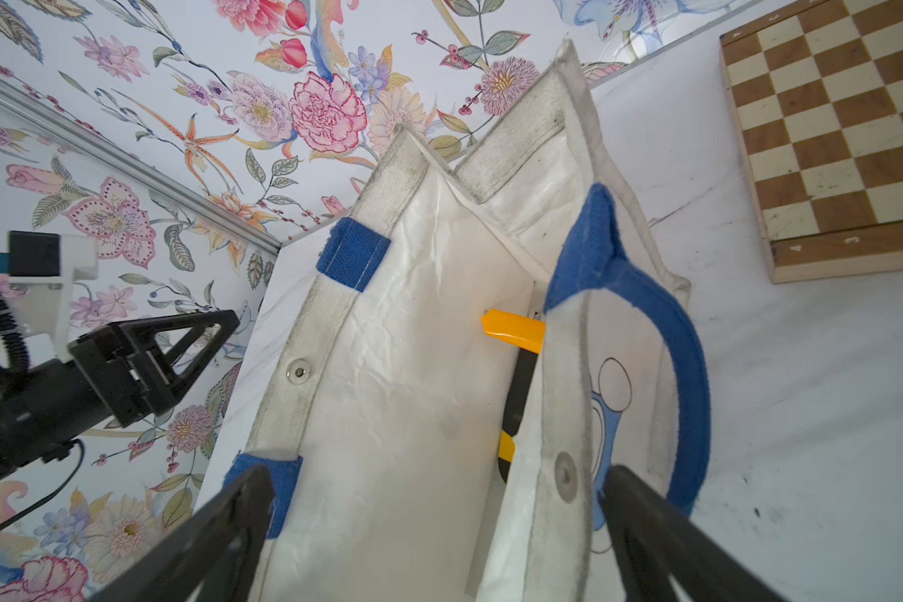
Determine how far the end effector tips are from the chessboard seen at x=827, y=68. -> 16.3 in from the fingertips.
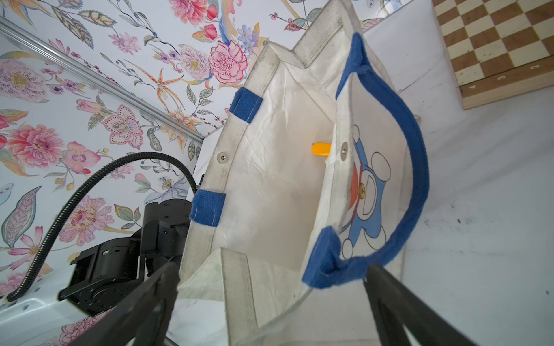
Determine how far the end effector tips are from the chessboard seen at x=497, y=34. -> 16.2 in from the fingertips.
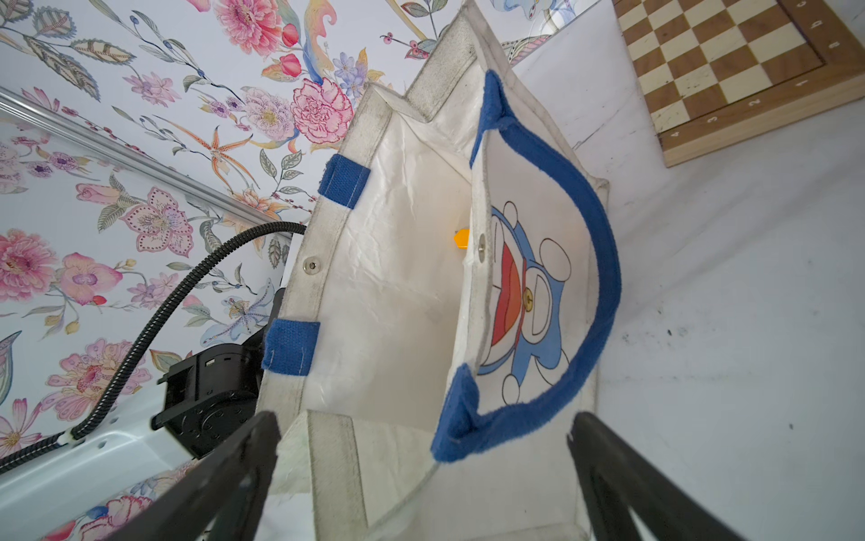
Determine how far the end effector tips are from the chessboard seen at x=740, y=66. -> 15.0 in from the fingertips.
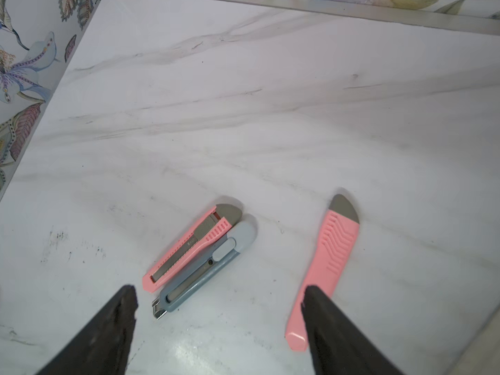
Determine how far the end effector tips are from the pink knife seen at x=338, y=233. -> 7.9 in from the fingertips.
